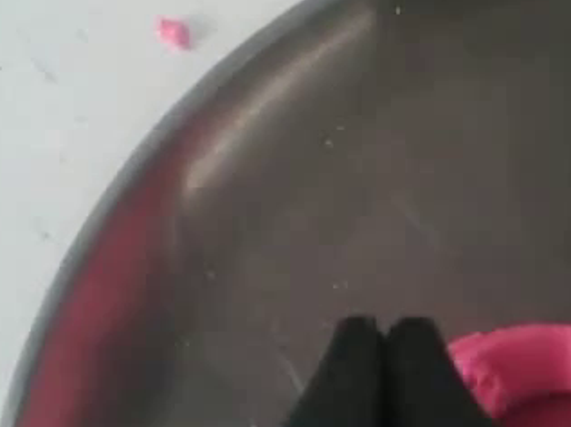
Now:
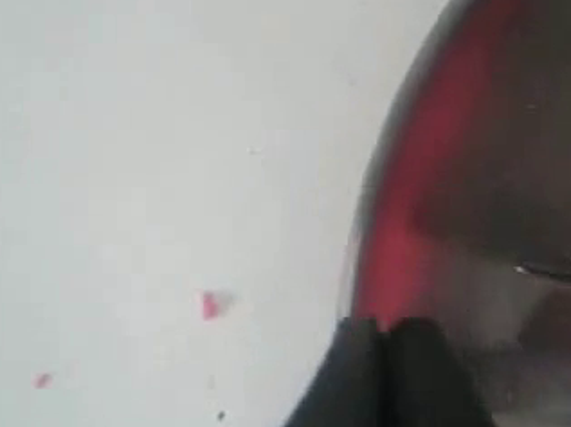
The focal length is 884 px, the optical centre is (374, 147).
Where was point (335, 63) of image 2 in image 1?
[28, 217]
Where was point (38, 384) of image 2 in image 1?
out of view
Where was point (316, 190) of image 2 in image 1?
out of view
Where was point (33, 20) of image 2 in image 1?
out of view
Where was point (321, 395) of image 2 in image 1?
on the gripper
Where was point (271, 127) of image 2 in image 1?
out of view
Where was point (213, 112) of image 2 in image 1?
out of view
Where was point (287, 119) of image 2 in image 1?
out of view
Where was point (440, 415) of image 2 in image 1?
on the gripper
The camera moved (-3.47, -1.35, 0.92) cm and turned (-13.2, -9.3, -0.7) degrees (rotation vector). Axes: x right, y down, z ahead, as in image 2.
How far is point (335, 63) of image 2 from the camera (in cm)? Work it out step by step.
In image 1: (28, 217)
Lens distortion: small
Corrected for the turn = (28, 217) rotated by (13.2, 9.3, 0.7) degrees = (184, 10)
Shift in x = 184 - 335 = -151 px
Pixels from centre = 184 - 374 = -190 px
Depth = (focal length * move right - pixels from centre * move ahead) / shift = (884 * (-3.47) - (-190) * 0.92) / (-151) = (-3067.48 - (-174.8)) / (-151) = -2892.68 / (-151) = 19.2 cm
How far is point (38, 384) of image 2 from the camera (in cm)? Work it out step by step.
In image 1: out of view, so can't triangulate
Depth: about 19.8 cm
